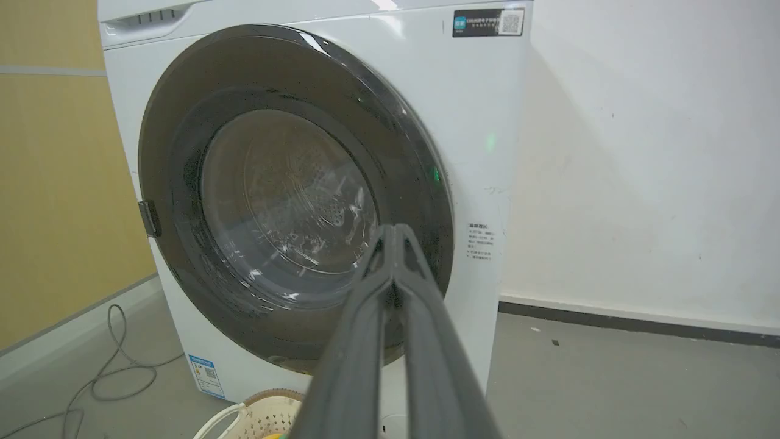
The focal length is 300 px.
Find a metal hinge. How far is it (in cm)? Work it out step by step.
Position in the image: (150, 217)
Edge pixels: (145, 201), (155, 236)
Span in pixels = √((155 − 145)² + (236 − 201)²) = 36 px
Physical span ≈ 5.9 cm
Distance = focal length × physical span / span in pixels = 300 × 5.9 / 36 = 49.2 cm
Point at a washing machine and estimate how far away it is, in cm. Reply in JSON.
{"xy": [318, 114], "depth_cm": 35.1}
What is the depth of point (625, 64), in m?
0.640
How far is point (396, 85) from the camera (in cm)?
33.2
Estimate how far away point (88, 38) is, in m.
0.785
